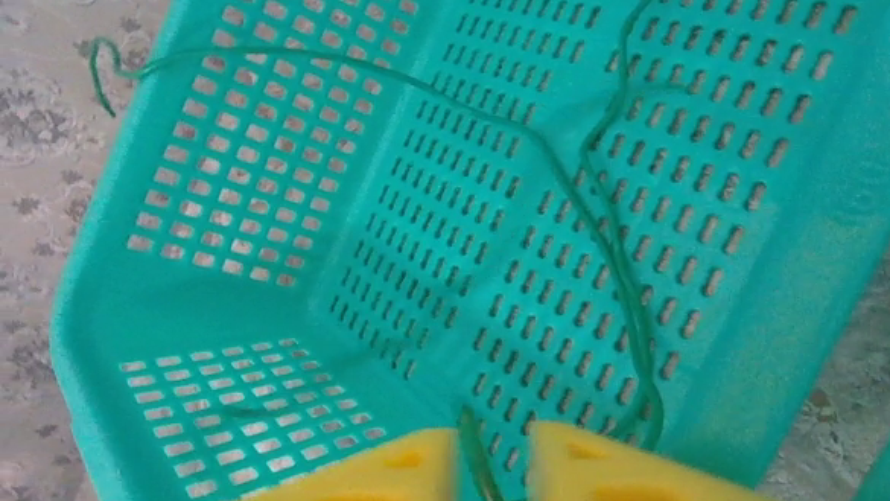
[request] The teal basket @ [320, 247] is how far from the camera in cm?
[reply] About 29.6 cm.
[request] Does the end effector need a leftward or rightward shift to align with the teal basket?
[reply] left
